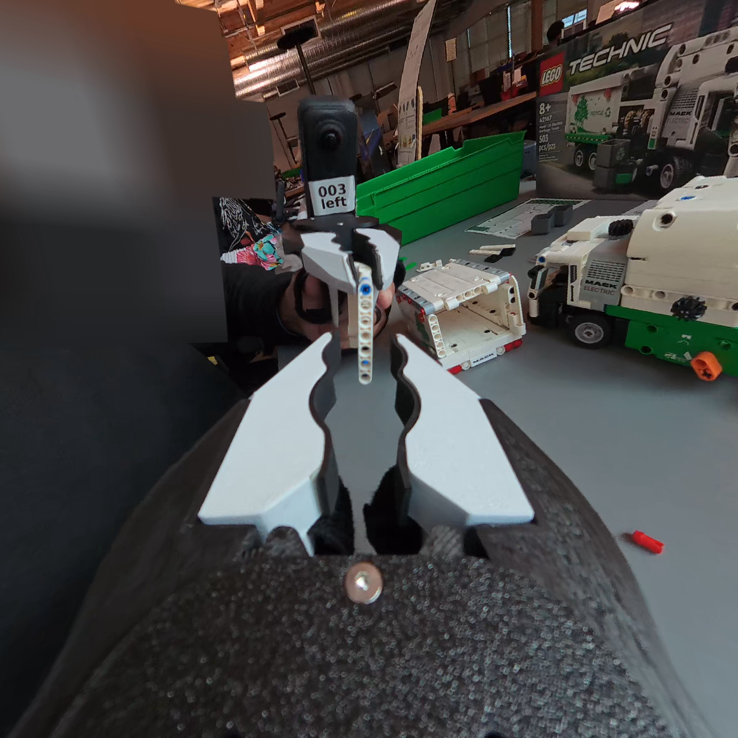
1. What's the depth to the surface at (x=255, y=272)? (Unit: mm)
402 mm
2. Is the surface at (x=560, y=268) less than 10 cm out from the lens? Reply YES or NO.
NO
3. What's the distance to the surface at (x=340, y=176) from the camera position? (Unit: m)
0.260 m
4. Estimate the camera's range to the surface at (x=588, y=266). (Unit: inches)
8.2 in
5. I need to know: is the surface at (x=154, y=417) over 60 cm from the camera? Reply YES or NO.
NO
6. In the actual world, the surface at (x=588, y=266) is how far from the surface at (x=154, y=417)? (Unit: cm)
34.6 cm
